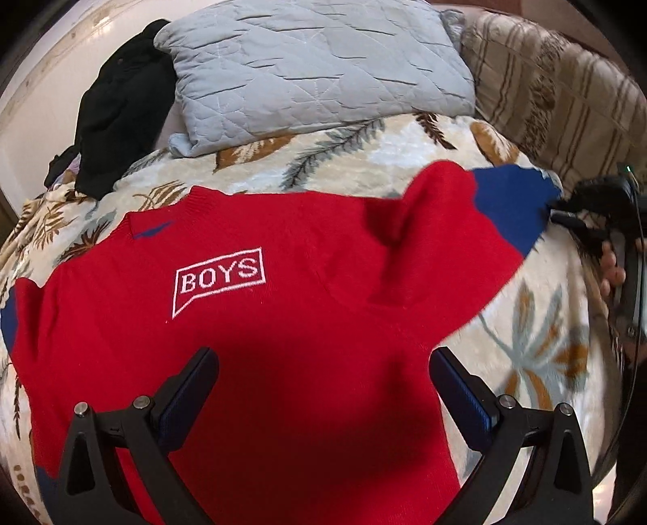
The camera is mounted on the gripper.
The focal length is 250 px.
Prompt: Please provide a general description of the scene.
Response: A red garment with blue sections is spread out on a cloth with a leaf pattern. A grey quilted pillow, a dark piece of fabric and a striped cushioned item lie beyond it. Black gripper jaws are visible at the bottom, and part of a hand and a black device appear at the right edge.

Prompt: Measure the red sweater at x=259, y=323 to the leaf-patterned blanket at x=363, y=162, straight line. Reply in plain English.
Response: The actual distance between the red sweater at x=259, y=323 and the leaf-patterned blanket at x=363, y=162 is close to 9.2 in.

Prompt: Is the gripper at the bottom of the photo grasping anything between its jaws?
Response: No, the jaws are wide apart and are not grasping anything.

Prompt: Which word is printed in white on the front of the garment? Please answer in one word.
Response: BOYS

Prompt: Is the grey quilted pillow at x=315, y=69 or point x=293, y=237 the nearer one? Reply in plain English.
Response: Comparing the grey quilted pillow at x=315, y=69 with point x=293, y=237, the nearer to the camera is point x=293, y=237.

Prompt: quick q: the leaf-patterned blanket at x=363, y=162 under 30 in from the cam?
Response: Yes.

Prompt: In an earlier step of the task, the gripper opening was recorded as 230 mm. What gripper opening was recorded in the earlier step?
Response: The recorded gripper opening was 230 mm.

